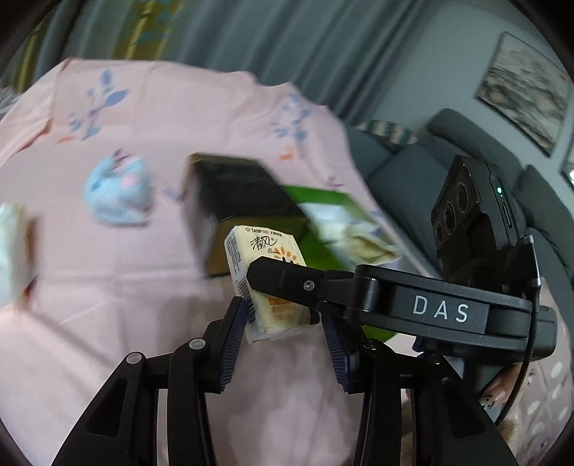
Prompt: Work out how far the blue plush toy at 117,191 is from the camera's viewpoint.
Response: Roughly 201mm.

Prompt: Report the depth value at the grey sofa at 413,168.
Response: Roughly 789mm.

Prompt: Please compute the straight-line distance between the grey sofa at 413,168 and the pink tablecloth at 108,287.
Response: Roughly 1026mm.

Prompt: Distance to point 392,153 exceeds distance to the cream tissue pack at 262,243 by how much?
Response: Roughly 867mm.

